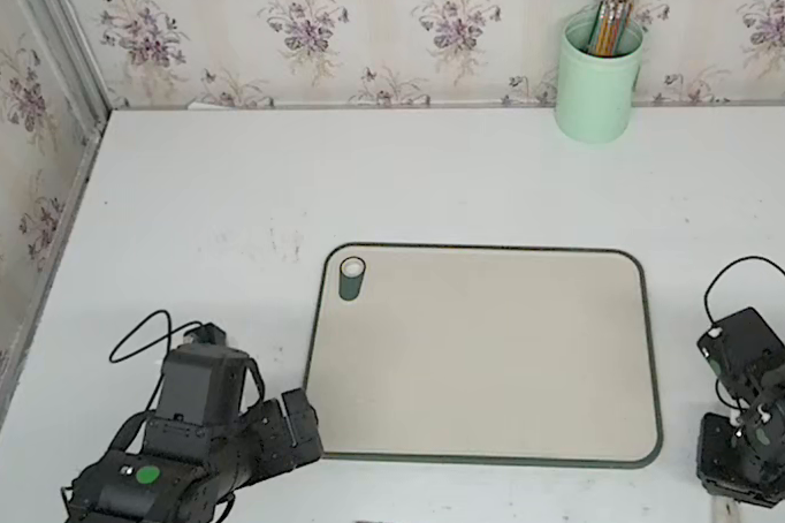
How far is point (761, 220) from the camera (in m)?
1.111
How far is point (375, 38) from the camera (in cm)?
119.0
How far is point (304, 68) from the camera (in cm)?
122.3
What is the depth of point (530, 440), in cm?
90.4
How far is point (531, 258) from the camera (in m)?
1.057
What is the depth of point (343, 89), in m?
1.246
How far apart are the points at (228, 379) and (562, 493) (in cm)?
39.9
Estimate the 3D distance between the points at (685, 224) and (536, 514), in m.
0.435
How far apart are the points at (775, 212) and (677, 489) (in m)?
0.409
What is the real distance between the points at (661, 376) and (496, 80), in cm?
50.2
